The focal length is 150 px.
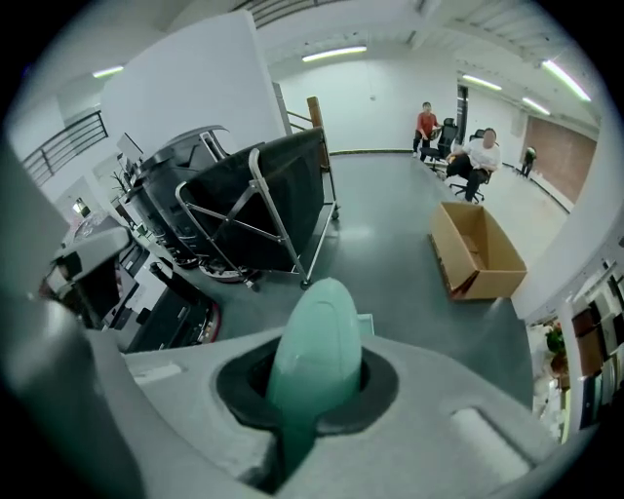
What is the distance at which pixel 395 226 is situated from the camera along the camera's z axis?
3.833 feet

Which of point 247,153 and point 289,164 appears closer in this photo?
point 289,164

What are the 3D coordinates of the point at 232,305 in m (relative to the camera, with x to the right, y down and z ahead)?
(-0.584, 0.397, 0.950)

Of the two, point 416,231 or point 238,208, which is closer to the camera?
point 238,208

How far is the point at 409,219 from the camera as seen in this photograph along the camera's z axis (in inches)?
47.09

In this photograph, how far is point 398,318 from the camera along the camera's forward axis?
687 mm

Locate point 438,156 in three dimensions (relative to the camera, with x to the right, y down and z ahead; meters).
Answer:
(2.432, -1.841, 2.072)

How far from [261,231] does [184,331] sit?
0.768m

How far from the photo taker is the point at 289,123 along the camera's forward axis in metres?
1.102

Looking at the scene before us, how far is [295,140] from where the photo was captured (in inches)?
21.14

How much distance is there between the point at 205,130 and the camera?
622mm

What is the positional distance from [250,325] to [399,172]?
2703mm

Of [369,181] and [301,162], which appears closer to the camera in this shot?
[301,162]

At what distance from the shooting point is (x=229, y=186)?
0.453 m

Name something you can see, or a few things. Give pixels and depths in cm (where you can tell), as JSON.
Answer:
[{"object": "cardboard box", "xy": [479, 254]}, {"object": "dustpan handle", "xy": [314, 341]}, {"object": "black folding cart", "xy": [264, 209], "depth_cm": 48.3}]

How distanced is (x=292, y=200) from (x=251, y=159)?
280 mm

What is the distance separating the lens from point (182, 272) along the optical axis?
1320 mm

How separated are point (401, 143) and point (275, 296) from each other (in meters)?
4.017
